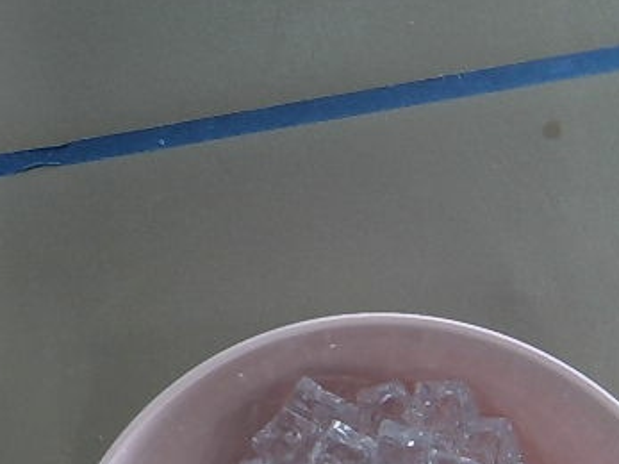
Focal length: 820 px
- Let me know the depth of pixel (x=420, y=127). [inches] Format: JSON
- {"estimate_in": 14.1}
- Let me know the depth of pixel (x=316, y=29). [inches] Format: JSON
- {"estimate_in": 14.4}
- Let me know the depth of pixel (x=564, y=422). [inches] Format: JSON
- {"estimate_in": 10.5}
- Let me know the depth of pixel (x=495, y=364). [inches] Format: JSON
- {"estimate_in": 10.3}
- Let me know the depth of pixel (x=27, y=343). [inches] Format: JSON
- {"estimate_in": 13.6}
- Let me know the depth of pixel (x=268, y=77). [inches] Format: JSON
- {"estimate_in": 14.2}
